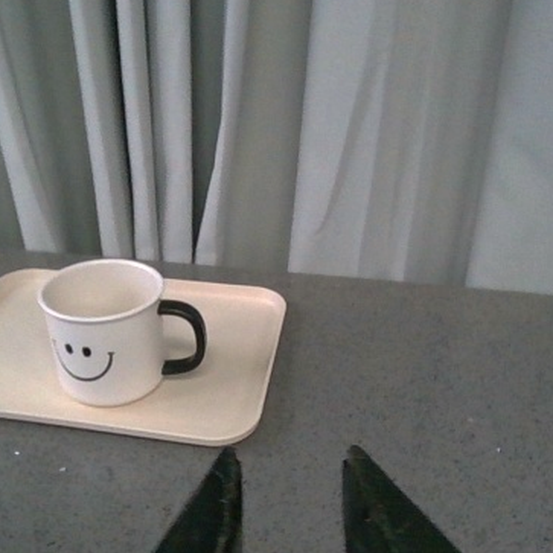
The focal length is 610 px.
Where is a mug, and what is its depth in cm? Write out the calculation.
Location: (101, 366)
Endpoints: (52, 345), (197, 309)
Size in the image = sqrt((197 - 52)**2 + (345 - 309)**2) = 149 px
Real size ~ 11.1 cm
Depth = focal length * real size / size in the image = 610 * 11.1 / 149 = 45.4 cm
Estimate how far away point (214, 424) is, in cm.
46.5
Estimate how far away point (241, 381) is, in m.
0.51
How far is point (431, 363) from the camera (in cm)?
53.8
